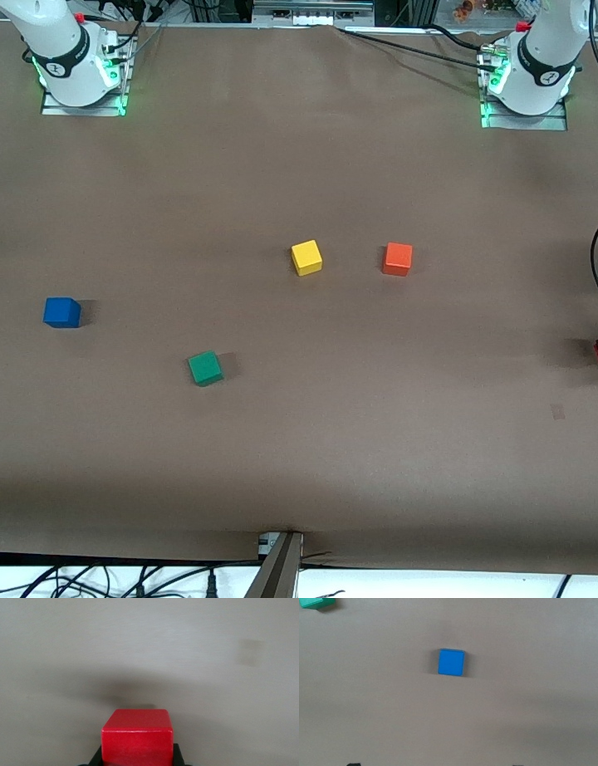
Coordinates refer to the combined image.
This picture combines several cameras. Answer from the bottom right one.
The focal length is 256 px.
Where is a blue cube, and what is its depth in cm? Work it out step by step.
Location: (451, 662)
Endpoints: (438, 661), (464, 663)
Size in pixels = √((464 - 438)² + (663 - 661)²) = 26 px
True size ≈ 5.3 cm
Distance from the camera = focal length × true size / size in pixels = 256 × 5.3 / 26 = 52.2 cm
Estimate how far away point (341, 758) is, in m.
0.623
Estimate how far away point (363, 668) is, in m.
0.575
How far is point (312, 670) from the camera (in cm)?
58.0
